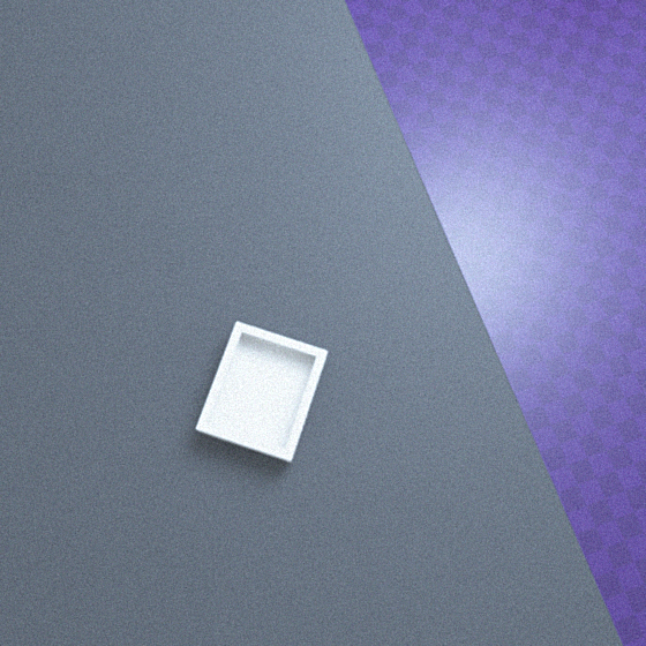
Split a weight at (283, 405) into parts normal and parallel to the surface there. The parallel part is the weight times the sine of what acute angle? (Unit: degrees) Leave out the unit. 0
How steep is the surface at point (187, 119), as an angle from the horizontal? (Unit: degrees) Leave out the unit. 0
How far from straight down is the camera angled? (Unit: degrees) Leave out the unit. 16
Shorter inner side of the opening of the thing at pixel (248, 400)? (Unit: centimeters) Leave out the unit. 5.9
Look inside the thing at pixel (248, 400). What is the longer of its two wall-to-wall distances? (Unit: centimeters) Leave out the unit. 7.1
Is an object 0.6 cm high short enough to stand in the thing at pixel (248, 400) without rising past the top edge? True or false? true
